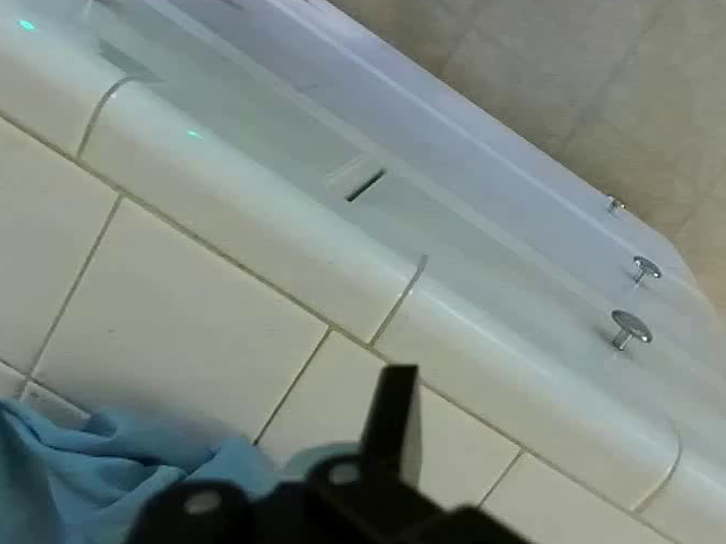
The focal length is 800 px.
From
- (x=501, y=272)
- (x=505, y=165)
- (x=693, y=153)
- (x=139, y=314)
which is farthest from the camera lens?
(x=693, y=153)

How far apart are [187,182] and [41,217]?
0.241 feet

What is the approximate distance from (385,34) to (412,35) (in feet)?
0.136

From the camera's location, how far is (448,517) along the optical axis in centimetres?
9.6

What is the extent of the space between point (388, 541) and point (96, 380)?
352mm

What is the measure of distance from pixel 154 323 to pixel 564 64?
0.957 meters

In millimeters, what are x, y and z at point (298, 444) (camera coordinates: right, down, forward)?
(-31, 87, 407)

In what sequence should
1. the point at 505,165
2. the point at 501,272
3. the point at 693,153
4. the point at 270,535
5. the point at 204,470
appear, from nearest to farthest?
the point at 270,535 → the point at 204,470 → the point at 501,272 → the point at 505,165 → the point at 693,153

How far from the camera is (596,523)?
1.261ft

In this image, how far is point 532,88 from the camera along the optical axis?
1.220m

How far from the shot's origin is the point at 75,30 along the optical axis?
0.414m

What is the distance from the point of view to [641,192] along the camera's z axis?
1.225 metres

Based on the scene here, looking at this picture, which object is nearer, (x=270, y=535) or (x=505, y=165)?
(x=270, y=535)

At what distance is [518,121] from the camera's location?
123.9cm

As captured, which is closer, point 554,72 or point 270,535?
point 270,535

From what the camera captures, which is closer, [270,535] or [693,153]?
[270,535]

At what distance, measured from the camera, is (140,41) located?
18.16 inches

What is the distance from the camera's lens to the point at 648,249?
3.002 ft

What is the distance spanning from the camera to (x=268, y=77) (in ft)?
1.895

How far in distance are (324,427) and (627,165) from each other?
3.145 ft

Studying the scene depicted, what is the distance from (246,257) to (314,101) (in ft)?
0.810

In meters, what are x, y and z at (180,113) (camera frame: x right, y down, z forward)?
(-0.083, -0.074, 0.391)

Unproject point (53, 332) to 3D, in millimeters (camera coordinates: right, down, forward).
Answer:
(-148, 30, 417)
